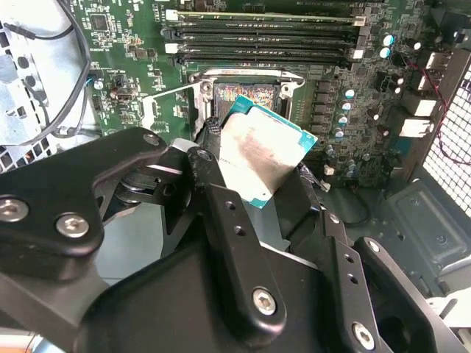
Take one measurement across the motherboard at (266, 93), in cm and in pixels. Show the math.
Actual span ≈ 29.7 cm
Edge pixels: (93, 93), (428, 93)
Apparent span = 428 − 93 = 335 px
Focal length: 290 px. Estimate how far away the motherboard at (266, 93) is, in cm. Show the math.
Distance = focal length × actual span ÷ apparent span = 290 × 29.7 ÷ 335 = 25.7 cm
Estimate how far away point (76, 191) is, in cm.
6.8
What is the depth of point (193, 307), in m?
0.06
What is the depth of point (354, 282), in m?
0.09
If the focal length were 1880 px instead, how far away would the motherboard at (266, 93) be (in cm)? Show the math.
Distance = focal length × actual span ÷ apparent span = 1880 × 29.7 ÷ 335 = 166.7 cm
